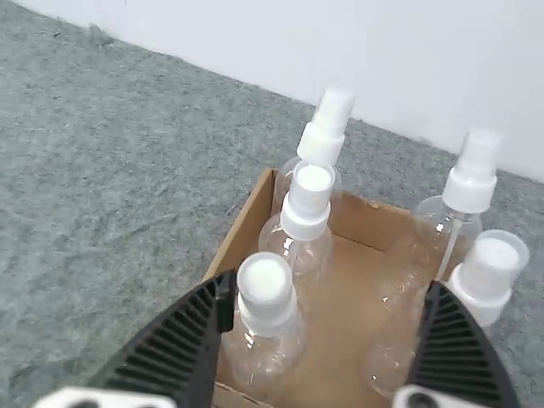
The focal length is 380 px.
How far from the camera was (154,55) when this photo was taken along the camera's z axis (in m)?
0.54

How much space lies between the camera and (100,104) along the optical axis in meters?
0.47

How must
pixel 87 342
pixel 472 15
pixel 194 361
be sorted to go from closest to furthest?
pixel 194 361, pixel 87 342, pixel 472 15

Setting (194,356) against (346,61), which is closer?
(194,356)

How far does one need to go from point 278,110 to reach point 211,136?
4.05 inches

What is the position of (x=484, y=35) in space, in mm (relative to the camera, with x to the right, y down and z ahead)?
(221, -183, 414)

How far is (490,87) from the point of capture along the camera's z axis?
1.472 ft

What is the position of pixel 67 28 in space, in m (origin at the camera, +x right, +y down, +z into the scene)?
(-0.312, -0.259, 0.564)

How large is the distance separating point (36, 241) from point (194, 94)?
264 millimetres

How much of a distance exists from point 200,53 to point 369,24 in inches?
9.53

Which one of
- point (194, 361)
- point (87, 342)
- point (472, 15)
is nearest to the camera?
point (194, 361)

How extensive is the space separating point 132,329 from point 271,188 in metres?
0.17

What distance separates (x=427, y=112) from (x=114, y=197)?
392mm

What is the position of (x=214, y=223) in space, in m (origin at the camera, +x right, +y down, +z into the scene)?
(-0.066, 0.019, 0.384)

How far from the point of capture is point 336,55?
1.609 ft

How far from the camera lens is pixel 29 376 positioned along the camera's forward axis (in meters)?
0.28

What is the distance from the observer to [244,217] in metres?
0.32

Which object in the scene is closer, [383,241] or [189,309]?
[189,309]

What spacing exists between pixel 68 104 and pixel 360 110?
36.9 cm

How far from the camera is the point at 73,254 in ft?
1.11

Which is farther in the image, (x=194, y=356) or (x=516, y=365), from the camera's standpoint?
(x=516, y=365)

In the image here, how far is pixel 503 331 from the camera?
0.34 m

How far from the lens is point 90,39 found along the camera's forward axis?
556 mm
